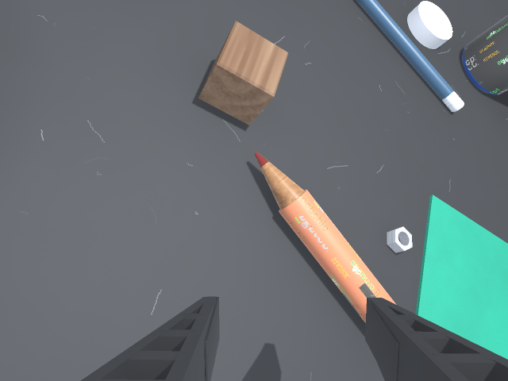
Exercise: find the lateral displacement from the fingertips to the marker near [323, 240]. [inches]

right: 0.8 in

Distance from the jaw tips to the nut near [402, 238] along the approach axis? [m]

0.103 m

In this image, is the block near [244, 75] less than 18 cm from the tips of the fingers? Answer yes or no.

yes

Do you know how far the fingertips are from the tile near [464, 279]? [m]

0.165 m

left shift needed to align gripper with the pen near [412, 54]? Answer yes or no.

no

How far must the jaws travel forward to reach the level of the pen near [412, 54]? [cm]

18.0 cm

